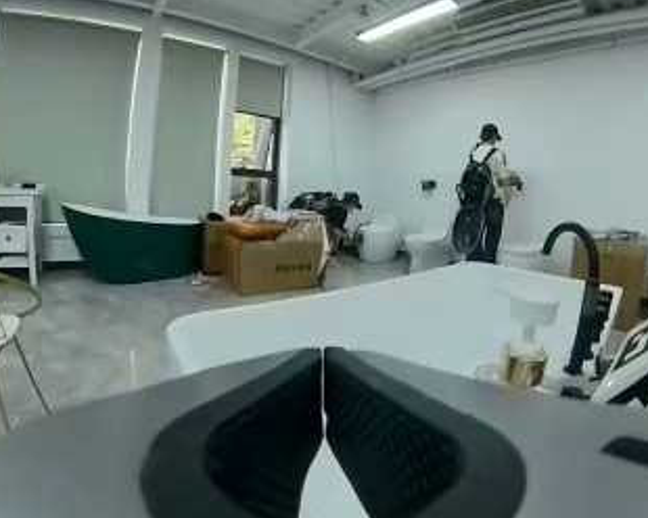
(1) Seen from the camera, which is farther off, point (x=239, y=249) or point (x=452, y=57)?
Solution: point (x=452, y=57)
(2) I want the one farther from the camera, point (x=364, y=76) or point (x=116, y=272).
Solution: point (x=364, y=76)
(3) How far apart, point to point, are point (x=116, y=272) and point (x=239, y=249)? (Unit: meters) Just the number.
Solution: 1.08
